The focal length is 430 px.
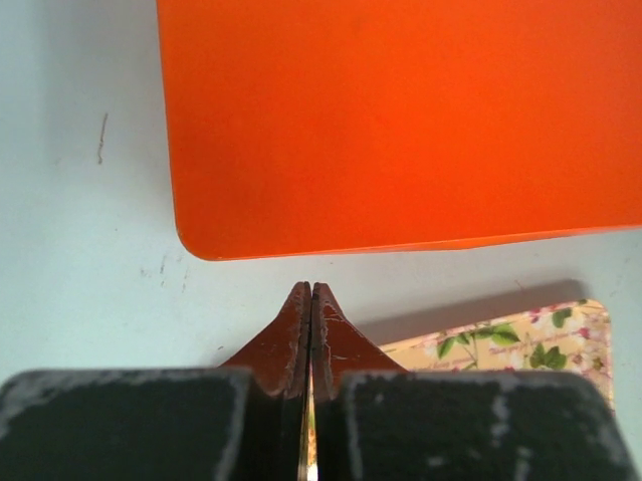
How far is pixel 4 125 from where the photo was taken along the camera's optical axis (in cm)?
19.7

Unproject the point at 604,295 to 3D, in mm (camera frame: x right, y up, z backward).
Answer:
(225, -44, -342)

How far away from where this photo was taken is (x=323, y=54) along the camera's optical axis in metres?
0.164

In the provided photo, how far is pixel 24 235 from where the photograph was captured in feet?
0.663

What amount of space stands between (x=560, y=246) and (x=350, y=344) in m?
0.290

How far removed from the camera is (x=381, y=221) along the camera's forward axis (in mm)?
176

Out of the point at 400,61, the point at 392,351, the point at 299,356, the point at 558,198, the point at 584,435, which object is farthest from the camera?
the point at 392,351

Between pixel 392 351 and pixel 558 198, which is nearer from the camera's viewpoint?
pixel 558 198

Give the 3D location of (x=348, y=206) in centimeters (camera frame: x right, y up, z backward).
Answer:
(1.1, 1.4, -17.1)

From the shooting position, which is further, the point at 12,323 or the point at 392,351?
the point at 392,351

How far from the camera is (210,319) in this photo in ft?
0.770

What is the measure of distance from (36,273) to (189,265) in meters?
0.071

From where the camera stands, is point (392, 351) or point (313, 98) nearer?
point (313, 98)

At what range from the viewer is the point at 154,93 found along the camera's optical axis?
0.719 feet

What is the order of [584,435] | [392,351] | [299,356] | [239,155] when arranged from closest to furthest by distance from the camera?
[584,435]
[299,356]
[239,155]
[392,351]

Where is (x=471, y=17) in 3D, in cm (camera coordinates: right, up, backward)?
(6.4, 9.4, -18.2)

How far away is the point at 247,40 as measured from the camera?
150mm

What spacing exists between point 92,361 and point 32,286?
0.152ft

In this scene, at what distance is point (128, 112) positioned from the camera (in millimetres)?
215

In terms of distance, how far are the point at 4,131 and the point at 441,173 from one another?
0.200 meters

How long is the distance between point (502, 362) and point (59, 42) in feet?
1.069

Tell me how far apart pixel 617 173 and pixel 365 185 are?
12.6cm

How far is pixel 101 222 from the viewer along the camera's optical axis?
0.214 m
